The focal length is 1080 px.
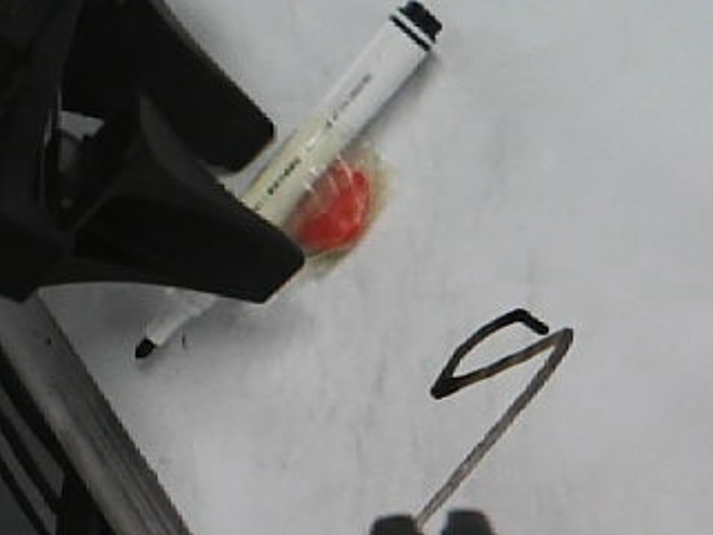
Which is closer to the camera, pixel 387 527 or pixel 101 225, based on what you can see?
pixel 387 527

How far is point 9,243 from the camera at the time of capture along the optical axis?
26.1cm

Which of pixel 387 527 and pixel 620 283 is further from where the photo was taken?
pixel 620 283

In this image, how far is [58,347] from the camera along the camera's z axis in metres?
0.385

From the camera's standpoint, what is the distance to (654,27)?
1.011ft

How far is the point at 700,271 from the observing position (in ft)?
0.935

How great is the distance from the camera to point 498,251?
316mm

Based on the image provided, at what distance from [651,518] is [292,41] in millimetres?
195

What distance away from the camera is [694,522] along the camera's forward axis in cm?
27.1

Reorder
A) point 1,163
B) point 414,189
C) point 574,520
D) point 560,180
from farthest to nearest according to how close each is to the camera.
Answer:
point 414,189
point 560,180
point 574,520
point 1,163

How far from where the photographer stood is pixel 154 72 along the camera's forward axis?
34.3 centimetres

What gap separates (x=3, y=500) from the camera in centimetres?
64.2

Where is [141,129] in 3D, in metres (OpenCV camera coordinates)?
(-0.053, -0.034, 0.276)

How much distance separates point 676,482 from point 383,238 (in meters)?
0.115

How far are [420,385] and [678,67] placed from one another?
11.6 centimetres

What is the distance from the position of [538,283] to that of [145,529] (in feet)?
0.483

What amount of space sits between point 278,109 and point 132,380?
10.2 centimetres

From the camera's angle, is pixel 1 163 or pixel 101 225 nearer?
pixel 1 163

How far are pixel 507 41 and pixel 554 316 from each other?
0.088 meters

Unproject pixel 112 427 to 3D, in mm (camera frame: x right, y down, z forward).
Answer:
(-80, 53, 366)

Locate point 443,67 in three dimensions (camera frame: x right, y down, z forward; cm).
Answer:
(2.7, -6.2, 34.0)

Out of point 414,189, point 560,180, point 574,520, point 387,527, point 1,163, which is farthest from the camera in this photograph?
point 414,189

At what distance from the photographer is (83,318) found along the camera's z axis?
38.4cm
